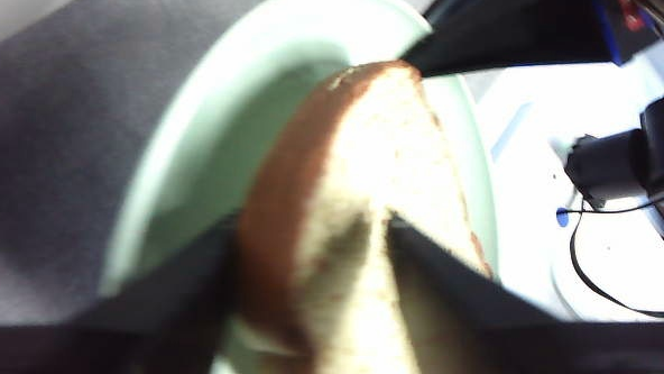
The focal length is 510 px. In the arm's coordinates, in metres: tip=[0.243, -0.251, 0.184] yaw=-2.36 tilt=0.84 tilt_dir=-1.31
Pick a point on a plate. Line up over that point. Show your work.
Plate: at (227, 100)
Spot straight below the gripper: (312, 226)
Error right in the picture ≈ -0.022 m
Error up in the picture ≈ 0.036 m
Picture right, in the arm's axes = (cos(yaw), sin(yaw)) = (cos(-2.36), sin(-2.36)) = (-0.710, -0.704)
Picture up, in the arm's axes = (-sin(yaw), cos(yaw)) = (0.704, -0.710)
Move = error right * picture right + error up * picture up = -0.022 * (-0.710, -0.704) + 0.036 * (0.704, -0.710) = (0.041, -0.010) m
Goal = tip + move = (0.243, -0.251) + (0.041, -0.010) = (0.284, -0.261) m
Length of the move = sqrt(0.041^2 + (-0.010)^2) = 0.042 m
Lined up already (within 0.02 m)? 0.042 >= 0.02, so no
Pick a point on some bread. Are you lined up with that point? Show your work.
Bread: at (361, 167)
Spot straight below the gripper: (312, 226)
Error right in the picture ≈ 0.002 m
Error up in the picture ≈ 0.012 m
Picture right, in the arm's axes = (cos(yaw), sin(yaw)) = (cos(-2.36), sin(-2.36)) = (-0.710, -0.704)
Picture up, in the arm's axes = (-sin(yaw), cos(yaw)) = (0.704, -0.710)
Move = error right * picture right + error up * picture up = 0.002 * (-0.710, -0.704) + 0.012 * (0.704, -0.710) = (0.007, -0.010) m
Goal = tip + move = (0.243, -0.251) + (0.007, -0.010) = (0.250, -0.261) m
Length of the move = sqrt(0.007^2 + (-0.010)^2) = 0.012 m
Lined up (within 0.02 m)? 0.012 < 0.02, so yes
